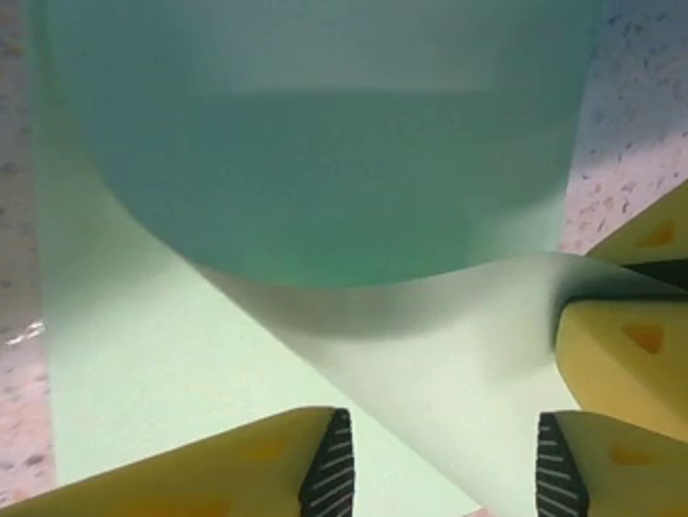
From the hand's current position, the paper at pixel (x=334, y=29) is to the left.
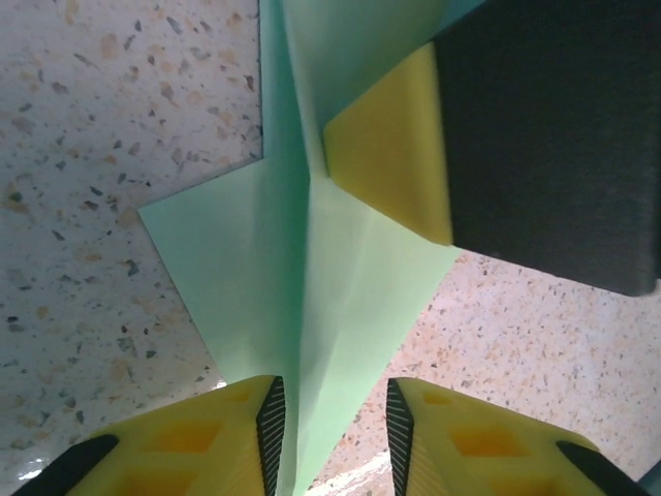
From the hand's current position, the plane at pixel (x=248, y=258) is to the left.
